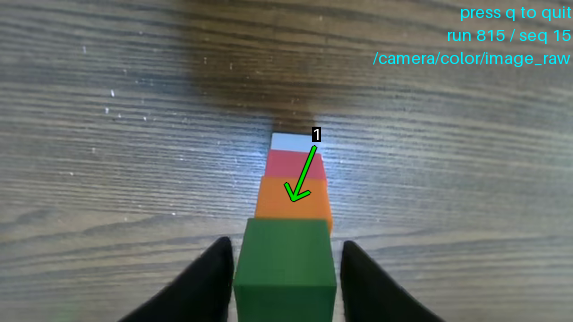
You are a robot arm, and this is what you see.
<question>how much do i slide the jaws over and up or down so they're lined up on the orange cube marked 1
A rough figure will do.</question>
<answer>right: 2mm, up: 12mm</answer>
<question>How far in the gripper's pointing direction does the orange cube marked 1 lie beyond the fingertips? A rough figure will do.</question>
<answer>15mm</answer>
